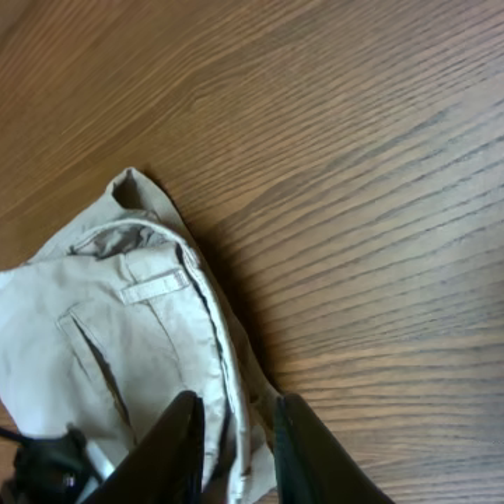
[request] The beige cloth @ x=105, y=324: still ahead of the fingertips after they advance 500 mm in the direction they face? Reply YES or NO.
[reply] NO.
[request] Please say if the beige cloth is on the left or right of the tool.
[reply] left
